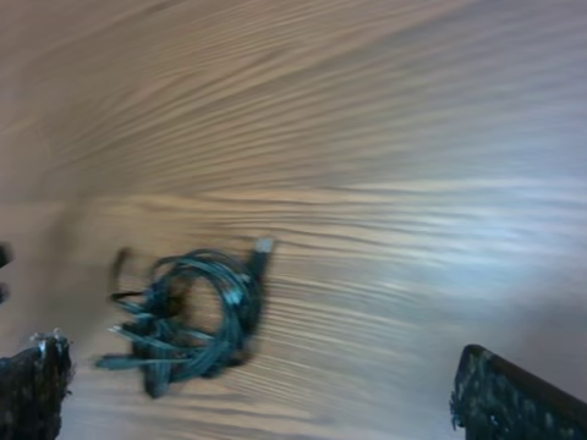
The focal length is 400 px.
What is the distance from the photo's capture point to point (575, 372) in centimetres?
21.8

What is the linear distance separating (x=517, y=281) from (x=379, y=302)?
0.08 meters

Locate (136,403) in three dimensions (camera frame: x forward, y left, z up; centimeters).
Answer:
(36.2, 14.8, -17.3)

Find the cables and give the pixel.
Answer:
[198, 319]

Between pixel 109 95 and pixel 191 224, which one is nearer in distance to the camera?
pixel 191 224

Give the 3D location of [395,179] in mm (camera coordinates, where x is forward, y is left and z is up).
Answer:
(274, -68, 28)

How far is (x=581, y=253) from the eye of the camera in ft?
0.73

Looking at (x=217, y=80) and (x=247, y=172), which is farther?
(x=217, y=80)

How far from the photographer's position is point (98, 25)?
18.26 inches

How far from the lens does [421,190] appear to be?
0.27 metres

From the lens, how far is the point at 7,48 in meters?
0.58

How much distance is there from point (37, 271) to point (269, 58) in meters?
0.38

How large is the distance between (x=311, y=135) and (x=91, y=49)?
33.5 centimetres

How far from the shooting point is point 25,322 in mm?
466

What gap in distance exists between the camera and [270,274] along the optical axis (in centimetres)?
31.1

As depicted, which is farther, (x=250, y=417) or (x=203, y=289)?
(x=203, y=289)

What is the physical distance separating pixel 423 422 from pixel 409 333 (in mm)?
53

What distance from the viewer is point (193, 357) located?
1.025 ft
